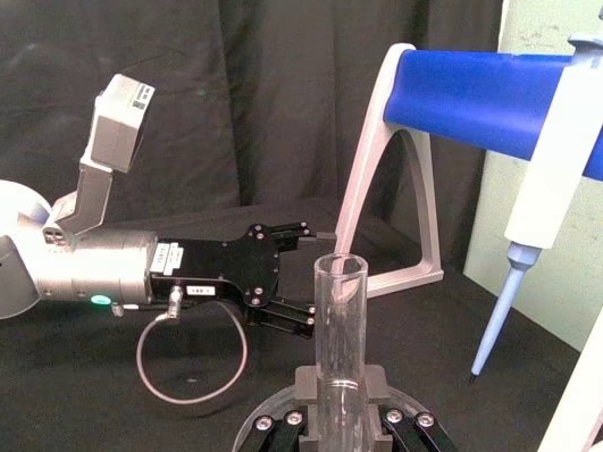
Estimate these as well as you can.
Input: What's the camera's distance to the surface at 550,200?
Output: Estimated at 25.4 centimetres.
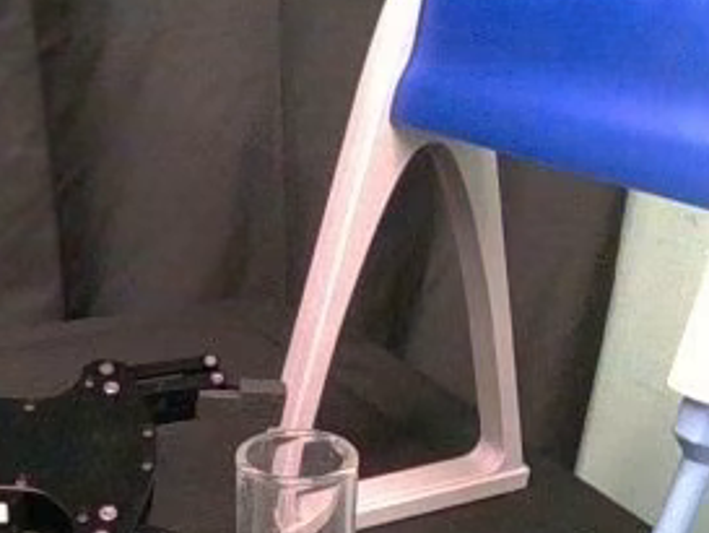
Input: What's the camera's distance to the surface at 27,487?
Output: Estimated at 31.7 centimetres.
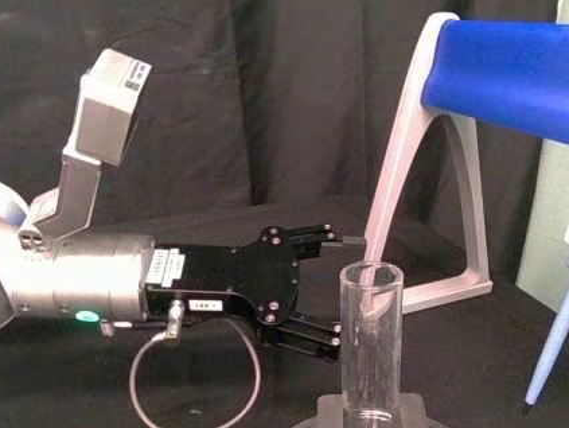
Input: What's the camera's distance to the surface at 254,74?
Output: Estimated at 75.0 centimetres.
